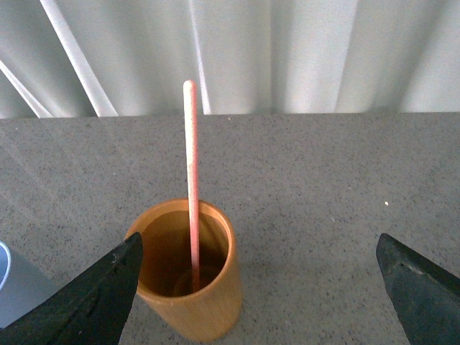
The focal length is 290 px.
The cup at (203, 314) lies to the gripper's left.
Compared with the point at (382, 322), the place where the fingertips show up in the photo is higher.
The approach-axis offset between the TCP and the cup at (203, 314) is 2.0 in.
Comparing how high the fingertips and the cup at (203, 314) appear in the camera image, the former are higher.
